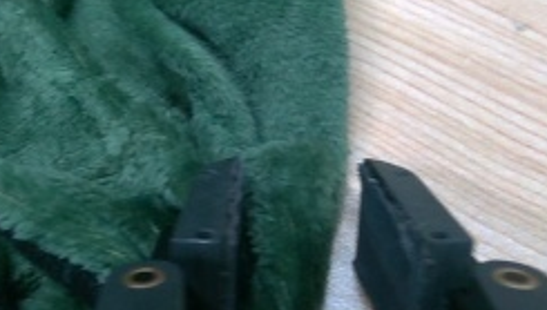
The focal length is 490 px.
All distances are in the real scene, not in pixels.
- d(pixel 52,108, pixel 210,219): 5.3 centimetres
- dist pixel 224,103 to pixel 436,217: 4.6 centimetres
- pixel 45,65 vs pixel 210,219 nearer: Pixel 210,219
